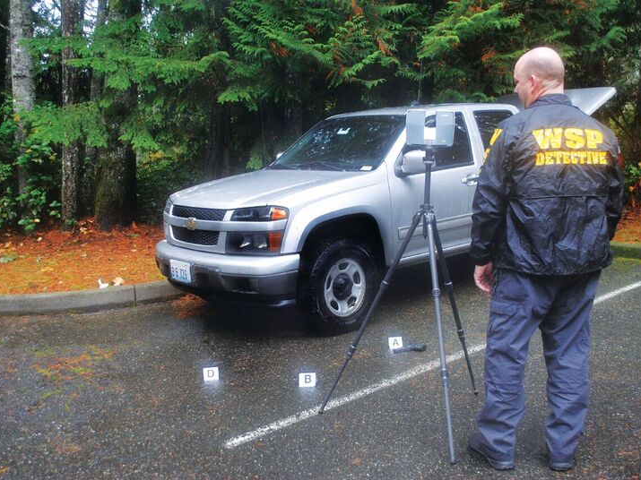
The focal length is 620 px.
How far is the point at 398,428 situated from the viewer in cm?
351

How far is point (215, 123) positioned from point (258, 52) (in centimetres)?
171

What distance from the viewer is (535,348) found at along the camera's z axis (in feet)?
15.4

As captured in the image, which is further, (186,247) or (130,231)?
(130,231)

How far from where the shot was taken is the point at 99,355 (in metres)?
4.81

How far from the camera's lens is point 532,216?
288cm

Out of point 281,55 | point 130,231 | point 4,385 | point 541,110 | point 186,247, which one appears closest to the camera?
point 541,110

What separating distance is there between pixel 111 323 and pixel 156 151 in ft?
10.2

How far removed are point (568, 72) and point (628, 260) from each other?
3.54 metres

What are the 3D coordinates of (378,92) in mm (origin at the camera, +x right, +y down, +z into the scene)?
(841, -2128, 8957)

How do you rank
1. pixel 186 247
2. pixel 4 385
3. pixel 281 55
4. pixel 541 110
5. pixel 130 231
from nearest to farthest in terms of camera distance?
pixel 541 110
pixel 4 385
pixel 186 247
pixel 281 55
pixel 130 231

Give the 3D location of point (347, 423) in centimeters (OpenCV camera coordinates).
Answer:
(16, 106, 359)

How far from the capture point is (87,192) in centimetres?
884

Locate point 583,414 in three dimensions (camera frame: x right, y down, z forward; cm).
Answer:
(129, 86, 305)

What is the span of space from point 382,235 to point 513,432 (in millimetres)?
2448

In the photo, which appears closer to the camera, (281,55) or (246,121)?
(281,55)

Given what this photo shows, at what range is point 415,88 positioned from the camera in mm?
9102

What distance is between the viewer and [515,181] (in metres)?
2.91

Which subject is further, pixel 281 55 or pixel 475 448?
pixel 281 55

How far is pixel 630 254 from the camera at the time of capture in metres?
7.67

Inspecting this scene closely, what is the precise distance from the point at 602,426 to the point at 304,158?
3.66m

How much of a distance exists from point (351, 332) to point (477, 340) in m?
1.01

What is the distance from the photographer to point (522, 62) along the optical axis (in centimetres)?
308
